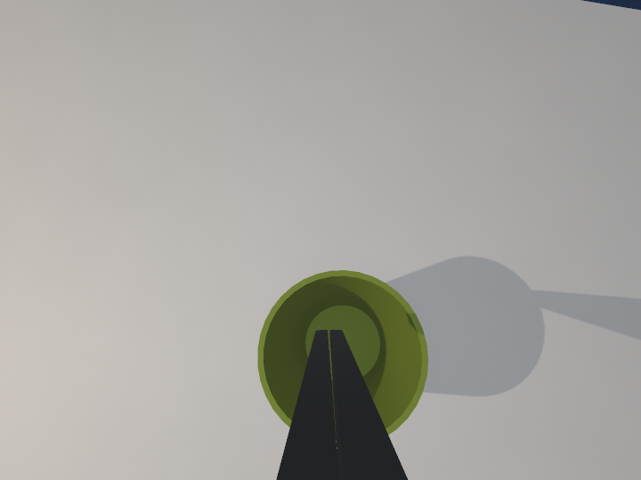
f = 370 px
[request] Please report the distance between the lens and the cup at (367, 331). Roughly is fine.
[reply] From the viewpoint of this photo, the cup at (367, 331) is 260 mm away.
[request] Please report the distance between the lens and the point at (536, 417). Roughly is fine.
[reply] From the viewpoint of this photo, the point at (536, 417) is 246 mm away.
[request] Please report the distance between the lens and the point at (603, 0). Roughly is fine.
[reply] From the viewpoint of this photo, the point at (603, 0) is 1034 mm away.
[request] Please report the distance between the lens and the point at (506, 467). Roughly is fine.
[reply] From the viewpoint of this photo, the point at (506, 467) is 241 mm away.
